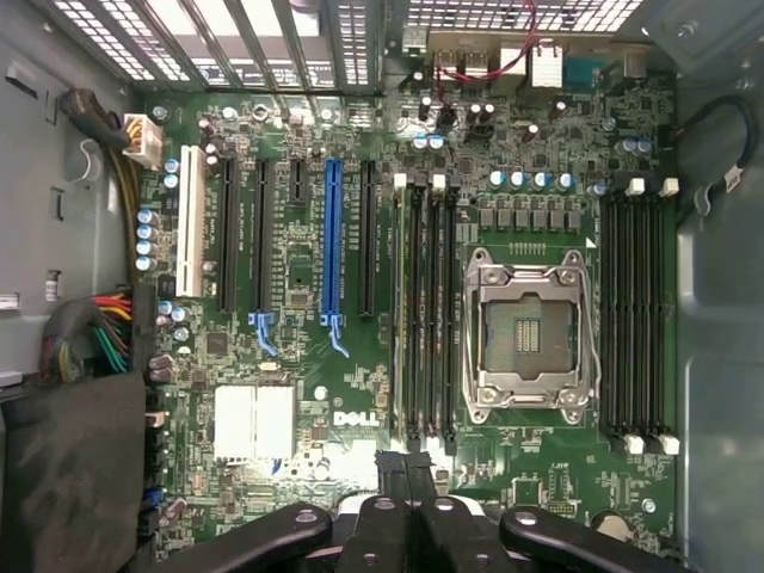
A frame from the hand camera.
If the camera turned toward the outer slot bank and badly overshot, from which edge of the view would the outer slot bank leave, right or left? left
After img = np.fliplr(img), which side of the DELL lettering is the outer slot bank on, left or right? left
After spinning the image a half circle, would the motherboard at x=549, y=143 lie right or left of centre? left
